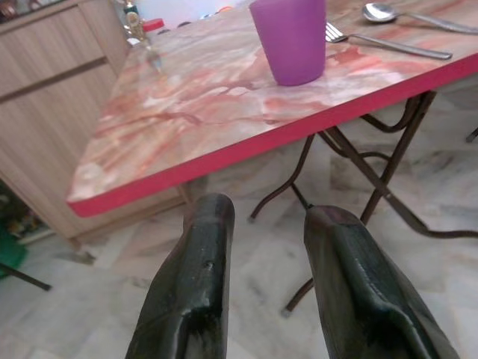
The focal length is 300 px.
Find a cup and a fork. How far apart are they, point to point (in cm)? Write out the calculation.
Cup: at (290, 37), depth: about 28.1 cm
Fork: at (388, 45), depth: about 32.3 cm
Gap across the image: about 11.5 cm
Depth gap = 32.3 - 28.1 = 4.2 cm
Straight-line distance = sqrt(gap across the image^2 + depth gap^2) = sqrt(11.5^2 + 4.2^2) = 12.2 cm
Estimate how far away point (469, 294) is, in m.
0.788
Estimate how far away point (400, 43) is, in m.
0.324
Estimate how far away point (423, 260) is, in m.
0.876
